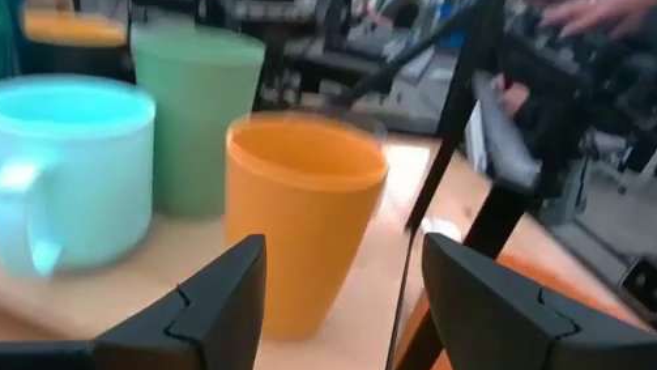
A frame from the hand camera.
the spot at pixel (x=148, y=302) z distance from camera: 0.225 m
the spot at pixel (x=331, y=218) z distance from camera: 0.184 m
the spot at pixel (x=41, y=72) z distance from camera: 0.288 m
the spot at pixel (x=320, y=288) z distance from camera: 0.208 m
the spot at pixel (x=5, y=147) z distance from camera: 0.187 m
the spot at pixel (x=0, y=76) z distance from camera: 0.247 m
